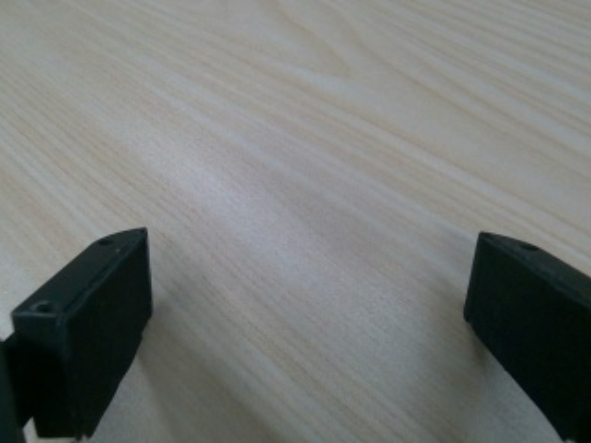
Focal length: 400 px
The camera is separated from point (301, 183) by 12 cm.
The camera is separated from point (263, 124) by 13 cm.
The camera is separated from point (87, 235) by 11 cm.
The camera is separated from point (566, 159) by 13 cm.
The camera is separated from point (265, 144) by 13 cm.
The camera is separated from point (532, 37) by 16 cm.
